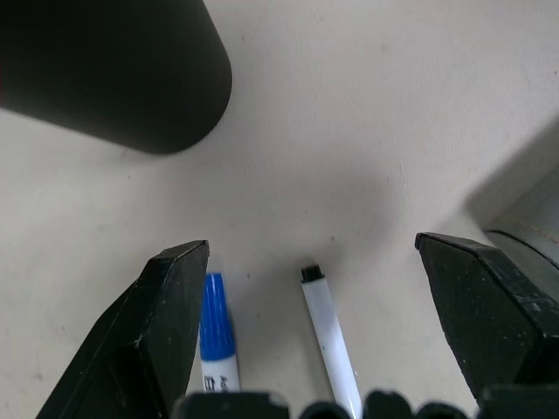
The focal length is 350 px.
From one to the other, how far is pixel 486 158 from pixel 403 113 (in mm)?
36

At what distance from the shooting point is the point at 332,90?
0.471 ft

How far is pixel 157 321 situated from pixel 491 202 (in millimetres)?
125

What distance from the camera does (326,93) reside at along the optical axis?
144 millimetres

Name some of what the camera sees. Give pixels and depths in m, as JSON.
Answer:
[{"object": "blue-capped marker", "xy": [214, 327], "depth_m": 0.135}, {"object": "black-capped marker", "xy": [327, 327], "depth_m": 0.131}]

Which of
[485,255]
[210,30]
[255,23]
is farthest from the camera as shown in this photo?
[255,23]

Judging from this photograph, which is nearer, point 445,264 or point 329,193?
point 445,264

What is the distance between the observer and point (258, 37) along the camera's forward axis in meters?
0.150

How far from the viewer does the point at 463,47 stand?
0.137m

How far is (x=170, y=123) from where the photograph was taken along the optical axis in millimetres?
128

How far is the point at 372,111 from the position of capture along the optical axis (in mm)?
141

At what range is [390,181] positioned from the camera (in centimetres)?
13.7

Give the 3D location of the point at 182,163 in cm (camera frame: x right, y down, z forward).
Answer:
(-4.3, -2.1, 15.2)

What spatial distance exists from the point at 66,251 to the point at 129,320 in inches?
4.58

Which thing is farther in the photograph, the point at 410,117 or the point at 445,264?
the point at 410,117

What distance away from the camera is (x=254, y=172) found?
0.147m

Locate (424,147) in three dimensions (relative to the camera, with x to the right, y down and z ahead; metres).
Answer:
(0.057, -0.025, 0.136)

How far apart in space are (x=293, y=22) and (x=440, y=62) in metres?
0.064
